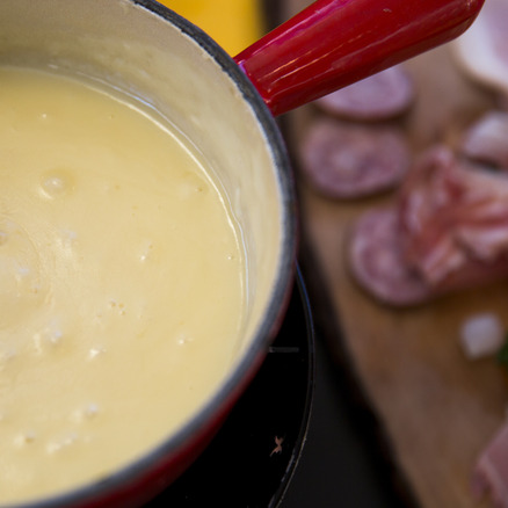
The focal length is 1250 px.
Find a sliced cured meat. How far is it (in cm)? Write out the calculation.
Pixel: (353, 158)
Edges: (299, 157), (409, 159)
Span in pixels = √((409 - 299)² + (159 - 157)²) = 110 px
True span ≈ 5.4 cm
Depth = focal length · true span / span in pixels = 1250 · 5.4 / 110 = 61.4 cm
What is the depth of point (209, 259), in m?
0.404
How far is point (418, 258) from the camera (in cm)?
59.0
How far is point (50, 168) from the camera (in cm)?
41.4
